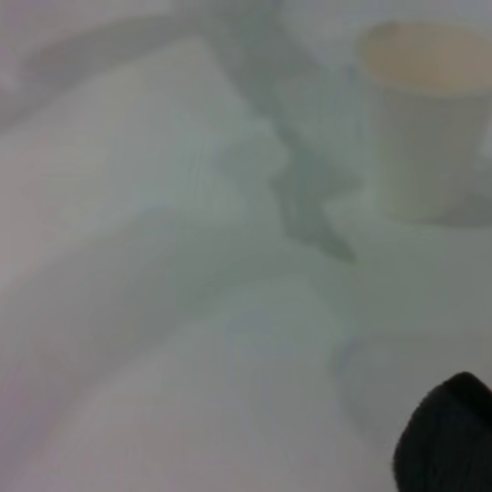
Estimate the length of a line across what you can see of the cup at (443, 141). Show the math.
Real size ≈ 9.9 cm
Edges: (427, 22), (453, 207)
Size in pixels = sqrt((453 - 427)^2 + (207 - 22)^2) = 187 px
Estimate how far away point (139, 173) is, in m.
0.36
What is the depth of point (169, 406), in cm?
25.7
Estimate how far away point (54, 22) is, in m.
0.49
